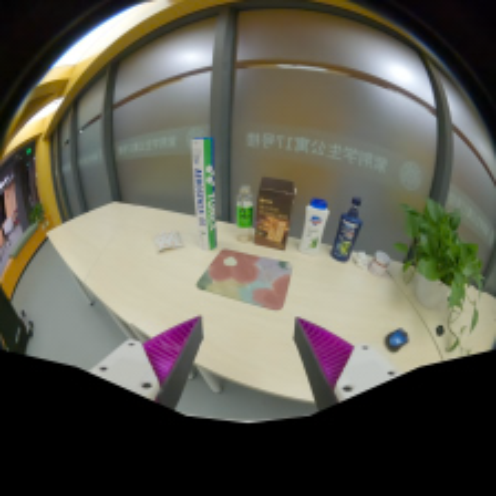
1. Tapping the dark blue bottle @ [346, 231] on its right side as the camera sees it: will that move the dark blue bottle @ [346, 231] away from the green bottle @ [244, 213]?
no
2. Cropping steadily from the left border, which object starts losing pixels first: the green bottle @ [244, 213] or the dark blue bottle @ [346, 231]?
the green bottle
